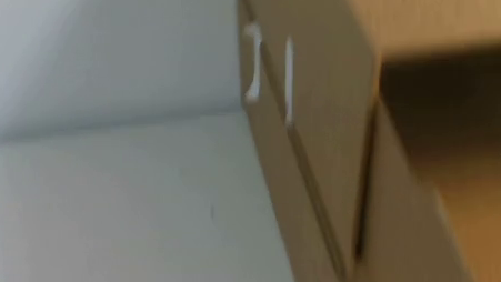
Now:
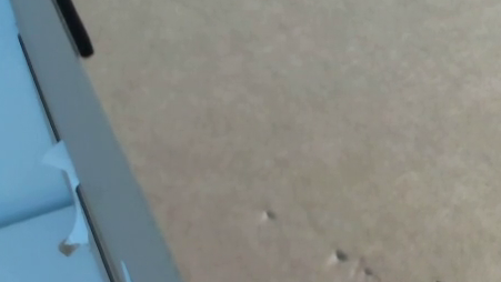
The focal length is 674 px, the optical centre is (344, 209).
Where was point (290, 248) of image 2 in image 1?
out of view
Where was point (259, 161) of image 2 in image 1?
out of view
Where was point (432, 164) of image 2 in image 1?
out of view
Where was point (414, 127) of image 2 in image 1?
out of view
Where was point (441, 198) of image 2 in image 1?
out of view
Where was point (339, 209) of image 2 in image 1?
out of view
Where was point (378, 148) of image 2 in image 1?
out of view
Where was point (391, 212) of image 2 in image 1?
out of view
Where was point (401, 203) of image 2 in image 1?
out of view
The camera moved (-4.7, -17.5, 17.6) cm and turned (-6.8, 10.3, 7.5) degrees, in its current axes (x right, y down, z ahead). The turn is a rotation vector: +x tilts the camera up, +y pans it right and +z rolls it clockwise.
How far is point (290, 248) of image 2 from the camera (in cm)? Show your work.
Match in image 1: out of view, so can't triangulate
Depth ≈ 13.0 cm
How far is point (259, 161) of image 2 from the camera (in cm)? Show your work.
Match in image 1: out of view, so can't triangulate
Depth ≈ 14.1 cm
